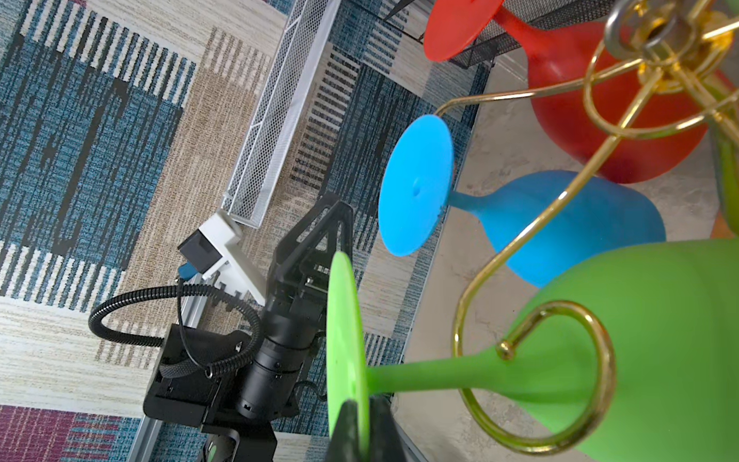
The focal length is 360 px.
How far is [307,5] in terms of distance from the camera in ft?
1.821

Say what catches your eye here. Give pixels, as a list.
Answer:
- gold curl (578,435)

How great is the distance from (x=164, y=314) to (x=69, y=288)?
0.438 feet

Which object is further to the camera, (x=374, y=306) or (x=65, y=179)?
(x=374, y=306)

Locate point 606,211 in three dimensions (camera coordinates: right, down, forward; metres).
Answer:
(0.143, -0.012, 0.220)

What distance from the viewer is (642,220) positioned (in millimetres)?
230

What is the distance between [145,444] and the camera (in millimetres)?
577

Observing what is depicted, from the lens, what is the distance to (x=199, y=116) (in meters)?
0.575

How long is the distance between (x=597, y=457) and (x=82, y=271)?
2.129 feet

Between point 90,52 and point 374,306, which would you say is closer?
point 90,52

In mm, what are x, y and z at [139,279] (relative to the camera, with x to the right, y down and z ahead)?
(-364, 70, 566)

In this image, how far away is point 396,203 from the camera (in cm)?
22.1

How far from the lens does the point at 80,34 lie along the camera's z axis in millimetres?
498

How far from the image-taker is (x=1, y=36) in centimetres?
46.3

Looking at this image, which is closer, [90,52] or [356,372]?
[356,372]

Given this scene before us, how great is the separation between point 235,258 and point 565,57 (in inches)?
11.20

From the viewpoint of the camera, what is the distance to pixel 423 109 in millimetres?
749

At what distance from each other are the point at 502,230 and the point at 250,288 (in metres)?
0.217
